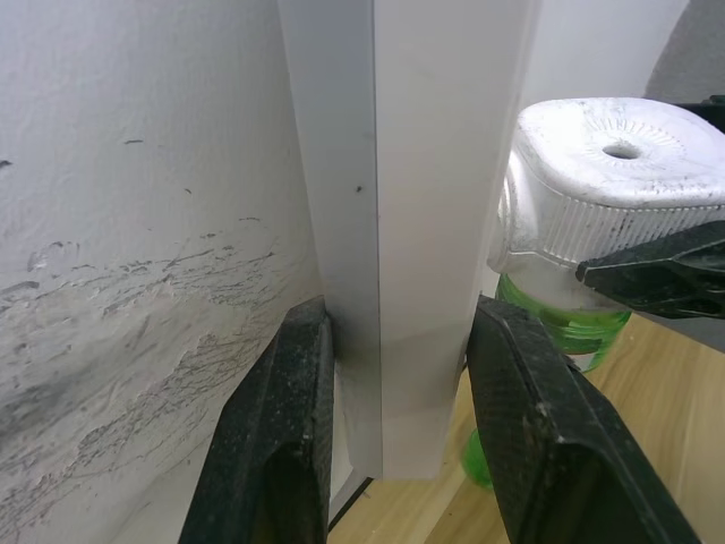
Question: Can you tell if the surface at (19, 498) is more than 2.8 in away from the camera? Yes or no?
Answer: yes

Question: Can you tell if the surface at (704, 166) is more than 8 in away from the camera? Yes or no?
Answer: no

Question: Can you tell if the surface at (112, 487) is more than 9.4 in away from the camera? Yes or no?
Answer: no

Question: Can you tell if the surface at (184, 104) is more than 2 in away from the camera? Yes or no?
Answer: yes

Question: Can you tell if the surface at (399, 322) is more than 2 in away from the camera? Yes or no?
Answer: yes

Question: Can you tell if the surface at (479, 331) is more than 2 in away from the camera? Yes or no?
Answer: yes

